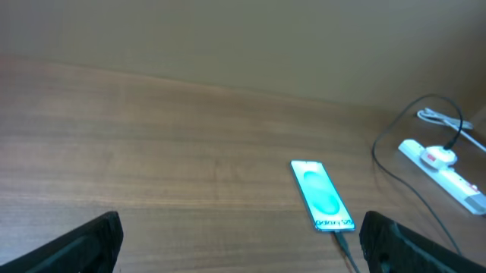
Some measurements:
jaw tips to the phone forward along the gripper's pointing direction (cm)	23.7
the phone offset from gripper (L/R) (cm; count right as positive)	+13.5
